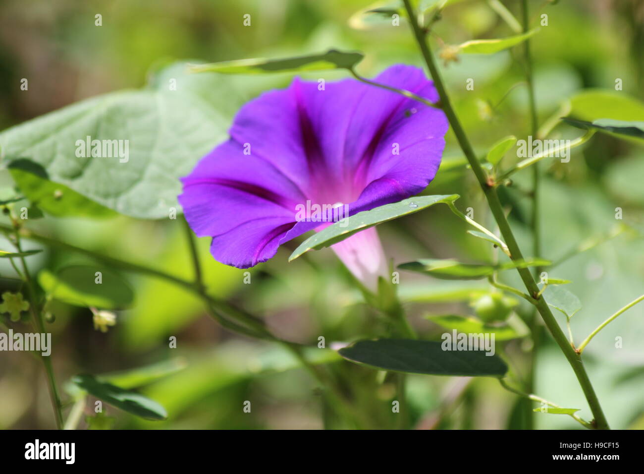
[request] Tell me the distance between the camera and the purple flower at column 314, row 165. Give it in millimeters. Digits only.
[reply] 213
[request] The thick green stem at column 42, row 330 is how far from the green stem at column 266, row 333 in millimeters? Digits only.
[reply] 49
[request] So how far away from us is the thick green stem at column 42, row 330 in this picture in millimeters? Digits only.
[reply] 197
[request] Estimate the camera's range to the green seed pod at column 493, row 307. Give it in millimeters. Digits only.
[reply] 194
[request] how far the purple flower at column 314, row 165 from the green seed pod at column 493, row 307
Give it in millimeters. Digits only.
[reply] 53
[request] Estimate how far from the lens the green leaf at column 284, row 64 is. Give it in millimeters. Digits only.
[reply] 171
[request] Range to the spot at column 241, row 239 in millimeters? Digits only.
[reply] 187
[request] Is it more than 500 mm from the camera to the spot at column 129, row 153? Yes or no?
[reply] no
